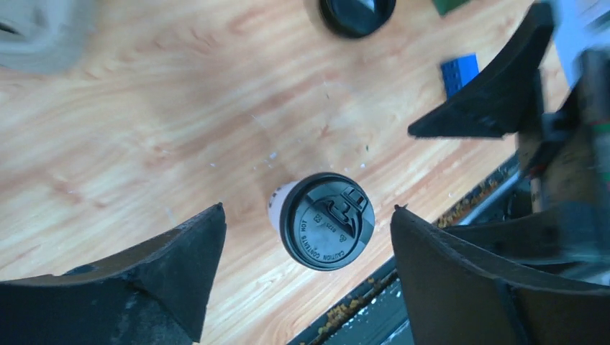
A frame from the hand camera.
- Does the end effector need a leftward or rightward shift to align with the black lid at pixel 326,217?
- Right.
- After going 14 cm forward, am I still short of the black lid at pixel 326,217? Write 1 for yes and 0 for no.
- 0
